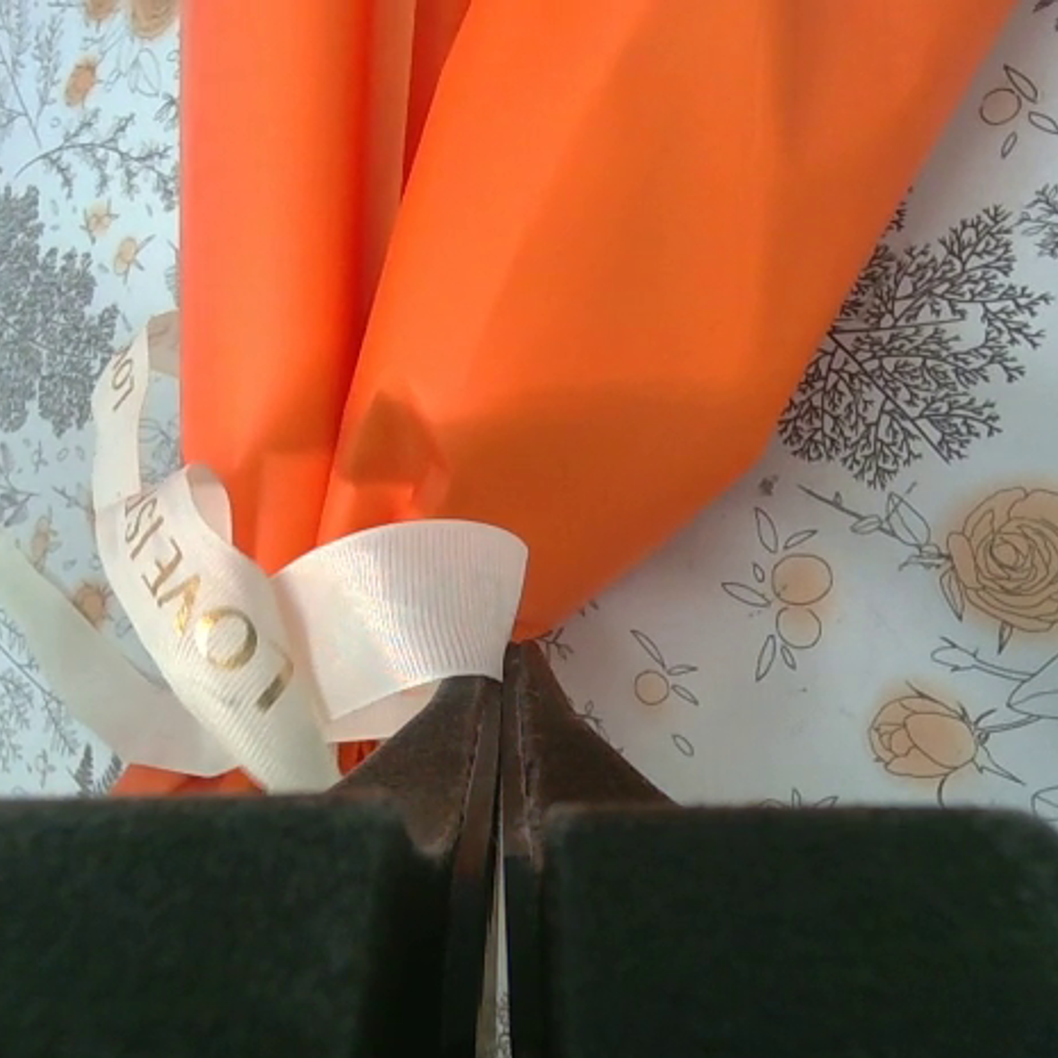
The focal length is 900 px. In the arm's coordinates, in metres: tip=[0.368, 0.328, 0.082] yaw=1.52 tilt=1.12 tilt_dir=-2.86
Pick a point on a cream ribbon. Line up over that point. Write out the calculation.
Cream ribbon: pixel (317, 654)
Where the gripper would land: (506, 657)
Gap right in the image ≈ -0.014 m
Gap up in the image ≈ -0.001 m
Image right, in the arm's axes = (cos(yaw), sin(yaw)) = (cos(1.52), sin(1.52)) = (0.051, 0.999)
Image up, in the arm's axes = (-sin(yaw), cos(yaw)) = (-0.999, 0.051)
Move = gap right · image right + gap up · image up = -0.014 · (0.051, 0.999) + (-0.001) · (-0.999, 0.051) = (0.000, -0.014) m
Target = tip + move = (0.368, 0.328) + (0.000, -0.014) = (0.368, 0.314) m
Distance to move = √(0.000² + (-0.014)²) = 0.014 m
Lined up already (within 0.02 m)? 0.014 < 0.02, so yes
